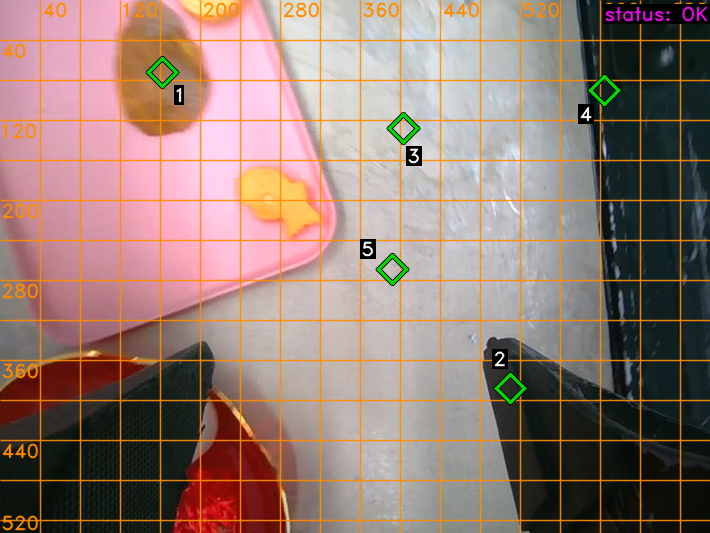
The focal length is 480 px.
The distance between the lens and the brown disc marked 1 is thirty-three centimetres.
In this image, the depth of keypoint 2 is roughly fourteen centimetres.
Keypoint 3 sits thirty-four centimetres from the camera.
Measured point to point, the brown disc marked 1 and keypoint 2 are thirty-one centimetres apart.
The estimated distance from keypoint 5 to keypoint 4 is twenty centimetres.
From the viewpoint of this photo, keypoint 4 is thirty-four centimetres away.
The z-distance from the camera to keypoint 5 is thirty-four centimetres.
